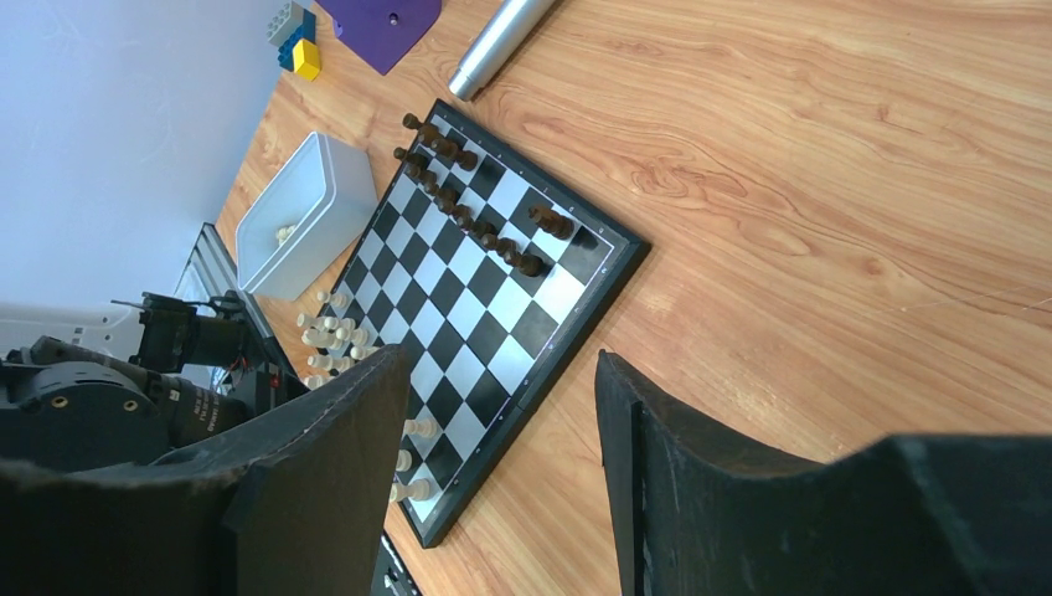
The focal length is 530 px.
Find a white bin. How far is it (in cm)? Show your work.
Pixel: (300, 189)
Edge pixels: (247, 291), (361, 151)
Size in the image = √((361 − 247)² + (291 − 151)²) = 181 px
True size ≈ 20.4 cm
Distance = focal length × true size / size in the image = 530 × 20.4 / 181 = 59.7 cm
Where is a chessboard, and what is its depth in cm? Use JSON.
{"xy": [491, 325], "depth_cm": 40.5}
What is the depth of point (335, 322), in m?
0.507
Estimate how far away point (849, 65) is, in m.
0.293
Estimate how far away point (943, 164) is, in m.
0.257
